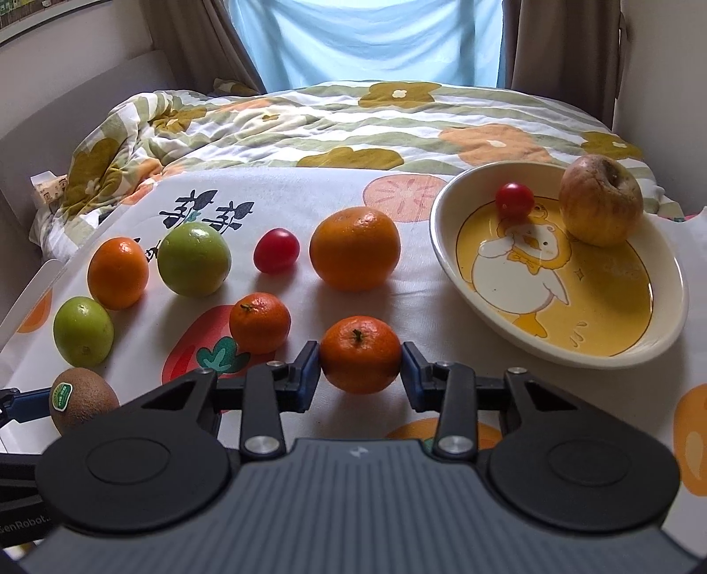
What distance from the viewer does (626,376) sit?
14.2 cm

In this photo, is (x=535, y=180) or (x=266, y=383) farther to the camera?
(x=535, y=180)

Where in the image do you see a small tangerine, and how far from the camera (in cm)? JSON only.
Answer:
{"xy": [360, 354], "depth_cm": 12.2}

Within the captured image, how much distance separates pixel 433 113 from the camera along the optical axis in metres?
0.891

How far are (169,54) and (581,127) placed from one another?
1.907m

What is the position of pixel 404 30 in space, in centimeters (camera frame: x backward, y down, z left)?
(-118.1, -108.2, -21.5)

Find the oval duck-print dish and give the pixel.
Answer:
(663,336)

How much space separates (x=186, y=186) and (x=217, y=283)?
0.714ft

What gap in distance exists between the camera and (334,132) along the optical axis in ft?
2.894

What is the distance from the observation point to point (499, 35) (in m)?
1.088

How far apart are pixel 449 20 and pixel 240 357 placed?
5.087ft

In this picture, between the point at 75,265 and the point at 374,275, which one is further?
the point at 75,265

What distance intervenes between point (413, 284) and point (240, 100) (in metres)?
1.298

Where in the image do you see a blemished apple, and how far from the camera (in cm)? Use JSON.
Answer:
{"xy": [600, 205], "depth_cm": 17.5}

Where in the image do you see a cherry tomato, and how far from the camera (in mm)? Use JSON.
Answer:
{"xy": [514, 200], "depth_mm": 229}

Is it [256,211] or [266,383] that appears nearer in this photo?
[266,383]

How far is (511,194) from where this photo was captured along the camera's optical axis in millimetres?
229

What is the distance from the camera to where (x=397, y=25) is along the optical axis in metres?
1.171

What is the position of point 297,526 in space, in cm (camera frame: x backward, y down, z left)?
(-3.7, 3.8, 0.9)

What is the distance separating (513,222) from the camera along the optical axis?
24.1 cm

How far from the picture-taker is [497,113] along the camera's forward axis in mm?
855
